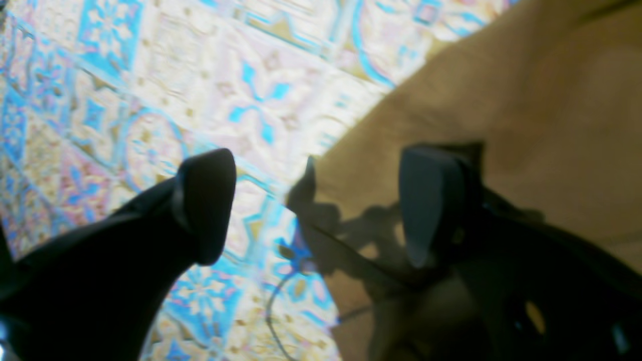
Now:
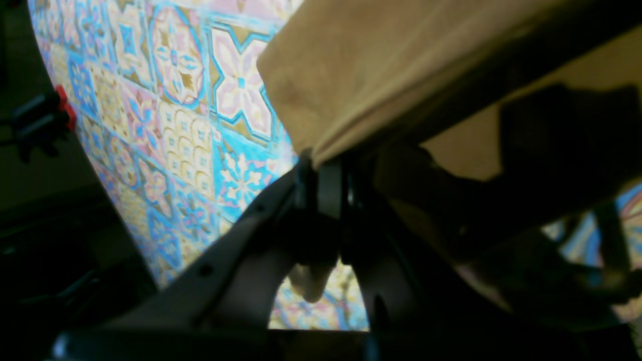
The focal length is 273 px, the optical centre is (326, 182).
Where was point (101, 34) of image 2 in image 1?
[58, 94]
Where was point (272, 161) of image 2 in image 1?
[239, 278]
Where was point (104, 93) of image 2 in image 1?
[37, 145]
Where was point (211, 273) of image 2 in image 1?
on the gripper
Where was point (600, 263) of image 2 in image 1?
out of view
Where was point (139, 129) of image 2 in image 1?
[77, 196]
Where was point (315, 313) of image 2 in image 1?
out of view
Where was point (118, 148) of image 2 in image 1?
[35, 204]
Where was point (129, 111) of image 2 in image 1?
[65, 176]
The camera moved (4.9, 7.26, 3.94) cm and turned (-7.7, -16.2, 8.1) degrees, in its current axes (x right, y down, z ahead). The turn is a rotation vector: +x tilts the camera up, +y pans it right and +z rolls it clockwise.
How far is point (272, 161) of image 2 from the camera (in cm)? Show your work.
Match in image 1: (239, 278)
Lens distortion: small
Without the rotation = (239, 278) rotated by (7.7, 16.2, -8.1) degrees = (331, 240)
Parallax in y = 240 - 161 = 79 px
Pixels from centre = 240 - 182 = 58 px
Depth = (focal length * move down - pixels from centre * move ahead) / parallax = (273 * 7.26 - 58 * 3.94) / 79 = (1981.98 - 228.52) / 79 = 1753.46 / 79 = 22.2 cm
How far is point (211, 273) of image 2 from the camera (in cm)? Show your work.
Match in image 1: it moves with the camera, so can't triangulate
Depth by eye: about 6.1 cm
